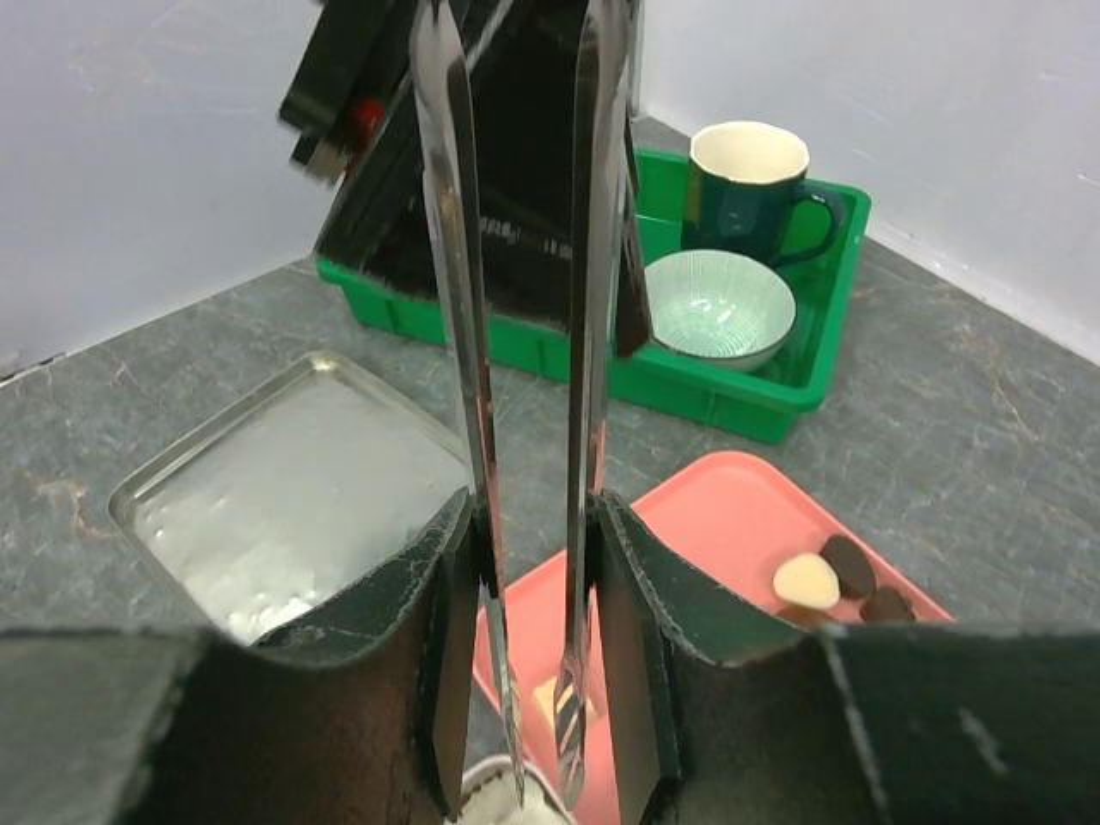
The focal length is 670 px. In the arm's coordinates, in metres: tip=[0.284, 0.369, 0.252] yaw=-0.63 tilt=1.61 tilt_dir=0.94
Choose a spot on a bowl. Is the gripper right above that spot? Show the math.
Bowl: at (719, 308)
Going straight down, the gripper lands at: (555, 783)
Gap right in the image ≈ 0.123 m
Gap up in the image ≈ 0.298 m
Image right, in the arm's axes = (cos(yaw), sin(yaw)) = (cos(-0.63), sin(-0.63)) = (0.808, -0.589)
Image up, in the arm's axes = (-sin(yaw), cos(yaw)) = (0.589, 0.808)
Move = gap right * image right + gap up * image up = 0.123 * (0.808, -0.589) + 0.298 * (0.589, 0.808) = (0.275, 0.168) m
Goal = tip + move = (0.284, 0.369) + (0.275, 0.168) = (0.559, 0.537) m
Distance to move = sqrt(0.275^2 + 0.168^2) = 0.322 m
Lined up (within 0.02 m)? 0.322 >= 0.02, so no
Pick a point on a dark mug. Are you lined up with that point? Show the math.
Dark mug: at (774, 162)
Going straight down, the gripper lands at: (555, 783)
Gap right in the image ≈ 0.166 m
Gap up in the image ≈ 0.376 m
Image right, in the arm's axes = (cos(yaw), sin(yaw)) = (cos(-0.63), sin(-0.63)) = (0.808, -0.589)
Image up, in the arm's axes = (-sin(yaw), cos(yaw)) = (0.589, 0.808)
Move = gap right * image right + gap up * image up = 0.166 * (0.808, -0.589) + 0.376 * (0.589, 0.808) = (0.356, 0.206) m
Goal = tip + move = (0.284, 0.369) + (0.356, 0.206) = (0.640, 0.575) m
Distance to move = sqrt(0.356^2 + 0.206^2) = 0.411 m
Lined up (within 0.02 m)? 0.411 >= 0.02, so no
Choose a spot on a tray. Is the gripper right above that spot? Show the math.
Tray: at (758, 404)
Going straight down, the gripper lands at: (555, 783)
Gap right in the image ≈ 0.126 m
Gap up in the image ≈ 0.192 m
Image right, in the arm's axes = (cos(yaw), sin(yaw)) = (cos(-0.63), sin(-0.63)) = (0.808, -0.589)
Image up, in the arm's axes = (-sin(yaw), cos(yaw)) = (0.589, 0.808)
Move = gap right * image right + gap up * image up = 0.126 * (0.808, -0.589) + 0.192 * (0.589, 0.808) = (0.215, 0.081) m
Goal = tip + move = (0.284, 0.369) + (0.215, 0.081) = (0.499, 0.450) m
Distance to move = sqrt(0.215^2 + 0.081^2) = 0.230 m
Lined up (within 0.02 m)? 0.230 >= 0.02, so no
